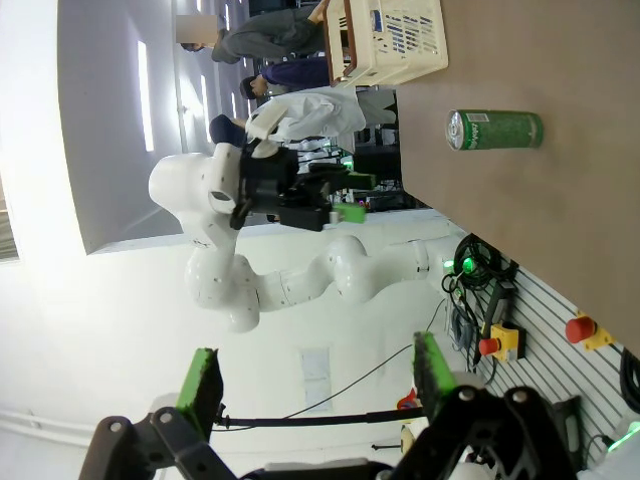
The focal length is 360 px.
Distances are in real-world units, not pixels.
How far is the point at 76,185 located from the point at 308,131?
1467 millimetres

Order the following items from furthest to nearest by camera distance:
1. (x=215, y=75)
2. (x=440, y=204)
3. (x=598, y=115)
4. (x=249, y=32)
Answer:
(x=215, y=75) > (x=249, y=32) > (x=440, y=204) > (x=598, y=115)

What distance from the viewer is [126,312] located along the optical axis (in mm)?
2022

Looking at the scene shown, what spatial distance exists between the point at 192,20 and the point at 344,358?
2.147 m

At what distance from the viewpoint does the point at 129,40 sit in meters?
2.520

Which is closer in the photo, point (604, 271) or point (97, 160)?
point (604, 271)

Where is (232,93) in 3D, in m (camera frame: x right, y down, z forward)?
(-1.442, -2.420, 5.527)

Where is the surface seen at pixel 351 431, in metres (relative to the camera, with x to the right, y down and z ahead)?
(0.235, 1.444, 2.460)

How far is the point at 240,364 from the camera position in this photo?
2.153 metres

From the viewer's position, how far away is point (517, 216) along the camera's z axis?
0.507 metres

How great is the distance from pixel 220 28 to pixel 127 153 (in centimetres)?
137.1

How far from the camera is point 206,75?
15.377 ft

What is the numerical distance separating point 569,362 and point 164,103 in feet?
12.681

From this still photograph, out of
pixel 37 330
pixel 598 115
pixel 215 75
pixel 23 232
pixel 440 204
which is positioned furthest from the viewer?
pixel 215 75

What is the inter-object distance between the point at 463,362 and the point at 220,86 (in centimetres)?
531.6

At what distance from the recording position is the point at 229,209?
1.597 feet

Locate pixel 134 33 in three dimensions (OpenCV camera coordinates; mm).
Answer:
(-1687, -1886, 2611)

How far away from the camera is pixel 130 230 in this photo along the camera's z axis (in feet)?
8.407

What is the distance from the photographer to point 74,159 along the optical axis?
6.079 ft

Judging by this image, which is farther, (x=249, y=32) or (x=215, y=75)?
(x=215, y=75)

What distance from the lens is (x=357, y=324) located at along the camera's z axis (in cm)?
210.8

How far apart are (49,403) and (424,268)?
10.352 ft

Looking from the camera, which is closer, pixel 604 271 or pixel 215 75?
pixel 604 271
